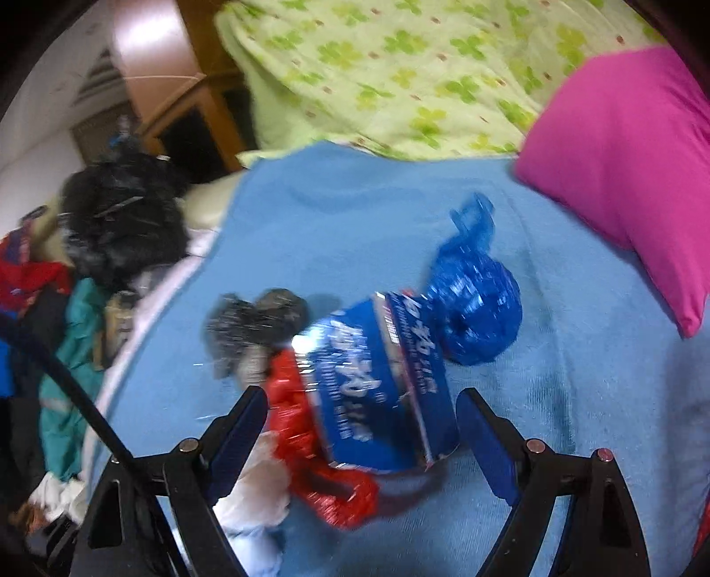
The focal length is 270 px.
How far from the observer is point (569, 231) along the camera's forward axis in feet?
0.744

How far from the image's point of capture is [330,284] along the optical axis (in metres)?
0.288

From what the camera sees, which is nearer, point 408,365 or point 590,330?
point 408,365

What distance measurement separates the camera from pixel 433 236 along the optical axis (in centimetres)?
29.5

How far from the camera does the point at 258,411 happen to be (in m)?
0.100

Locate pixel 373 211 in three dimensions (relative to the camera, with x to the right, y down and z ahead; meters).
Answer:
(0.022, -0.146, 0.378)

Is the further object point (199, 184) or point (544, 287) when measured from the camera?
point (199, 184)

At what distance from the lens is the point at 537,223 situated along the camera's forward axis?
254mm

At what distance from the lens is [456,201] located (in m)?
0.335

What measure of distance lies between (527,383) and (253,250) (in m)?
0.406

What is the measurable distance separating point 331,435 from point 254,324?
131 mm

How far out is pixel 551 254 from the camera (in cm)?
21.6

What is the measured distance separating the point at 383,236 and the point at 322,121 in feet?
2.111

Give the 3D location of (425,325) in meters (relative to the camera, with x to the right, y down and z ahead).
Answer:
(0.036, 0.008, 0.145)

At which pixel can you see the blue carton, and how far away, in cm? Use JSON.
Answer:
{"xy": [386, 391], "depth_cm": 11.7}

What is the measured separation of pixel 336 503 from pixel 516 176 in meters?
0.490

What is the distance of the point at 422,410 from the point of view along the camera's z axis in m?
0.117

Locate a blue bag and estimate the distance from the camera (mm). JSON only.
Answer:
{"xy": [477, 311], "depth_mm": 144}

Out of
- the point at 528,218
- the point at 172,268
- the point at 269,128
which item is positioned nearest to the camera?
the point at 528,218
